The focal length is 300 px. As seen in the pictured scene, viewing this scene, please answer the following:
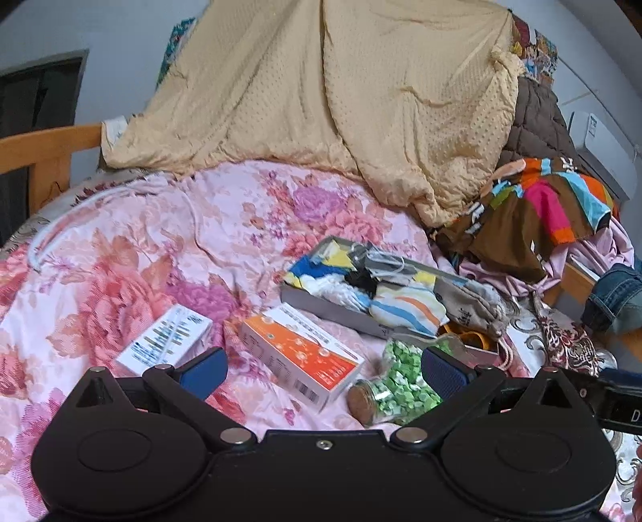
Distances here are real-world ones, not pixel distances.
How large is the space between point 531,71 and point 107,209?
5.862 ft

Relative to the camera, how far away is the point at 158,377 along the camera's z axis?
86 millimetres

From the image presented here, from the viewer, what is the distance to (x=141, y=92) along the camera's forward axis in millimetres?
923

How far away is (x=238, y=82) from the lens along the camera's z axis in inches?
31.02

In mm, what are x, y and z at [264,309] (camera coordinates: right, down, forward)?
(-86, 45, 422)

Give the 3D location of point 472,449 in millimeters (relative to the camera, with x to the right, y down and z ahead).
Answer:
(31, 37, 51)

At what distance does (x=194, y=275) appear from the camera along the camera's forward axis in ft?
1.342

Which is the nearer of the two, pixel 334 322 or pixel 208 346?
pixel 208 346

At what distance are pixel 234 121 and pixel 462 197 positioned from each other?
67.0 cm

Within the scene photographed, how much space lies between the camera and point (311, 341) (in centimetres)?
33.7

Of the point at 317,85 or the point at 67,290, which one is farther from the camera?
the point at 317,85

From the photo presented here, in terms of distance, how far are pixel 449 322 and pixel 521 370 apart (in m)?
0.147

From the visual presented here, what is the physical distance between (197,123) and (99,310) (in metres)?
0.743

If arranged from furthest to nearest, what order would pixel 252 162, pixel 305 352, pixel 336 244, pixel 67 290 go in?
pixel 252 162, pixel 336 244, pixel 305 352, pixel 67 290

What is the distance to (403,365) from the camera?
344 mm

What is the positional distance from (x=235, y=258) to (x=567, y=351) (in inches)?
23.55

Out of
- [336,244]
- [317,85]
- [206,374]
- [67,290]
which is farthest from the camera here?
[317,85]

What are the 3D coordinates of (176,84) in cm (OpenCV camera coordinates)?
(-52.1, -67.6, 79.8)

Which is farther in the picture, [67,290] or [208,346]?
[208,346]

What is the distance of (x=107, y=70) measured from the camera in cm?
84.6

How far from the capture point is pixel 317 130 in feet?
2.643

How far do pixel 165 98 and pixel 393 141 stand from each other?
79.8cm

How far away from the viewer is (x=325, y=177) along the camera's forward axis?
0.760 meters
